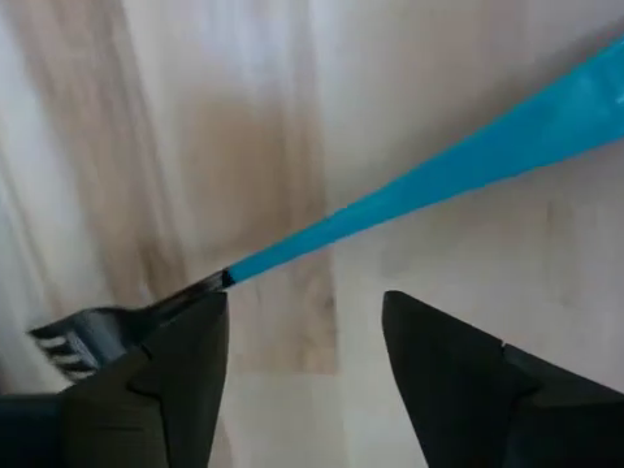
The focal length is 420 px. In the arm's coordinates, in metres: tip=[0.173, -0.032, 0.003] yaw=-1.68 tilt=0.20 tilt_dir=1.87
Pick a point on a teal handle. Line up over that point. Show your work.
Teal handle: pixel (615, 98)
Spot straight below the gripper: (312, 282)
Gap right in the picture ≈ 0.058 m
Gap up in the picture ≈ 0.055 m
Picture right, in the arm's axes = (cos(yaw), sin(yaw)) = (cos(-1.68), sin(-1.68)) = (-0.109, -0.994)
Picture up, in the arm's axes = (-sin(yaw), cos(yaw)) = (0.994, -0.109)
Move = gap right · picture right + gap up · picture up = 0.058 · (-0.109, -0.994) + 0.055 · (0.994, -0.109) = (0.048, -0.064) m
New position = tip + move = (0.173, -0.032) + (0.048, -0.064) = (0.221, -0.096) m
Length of the move = √(0.048² + (-0.064)²) = 0.080 m
Lined up to begin with (within 0.02 m)? 0.080 ≥ 0.02, so no
